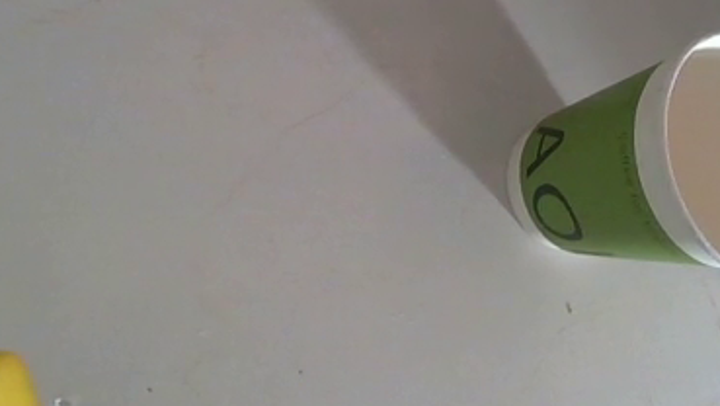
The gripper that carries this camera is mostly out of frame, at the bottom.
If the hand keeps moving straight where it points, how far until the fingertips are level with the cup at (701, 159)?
Counting only the direction the gripper points, the cup at (701, 159) is ahead of the jaw tips by 16.0 cm.
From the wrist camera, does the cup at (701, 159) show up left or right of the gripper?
Aligning the TCP with the cup at (701, 159) requires a shift to the right.
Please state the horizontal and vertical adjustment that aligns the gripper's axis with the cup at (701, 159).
To center the cup at (701, 159) on the tool axis, the gripper moves 9.9 cm right and 5.9 cm down.
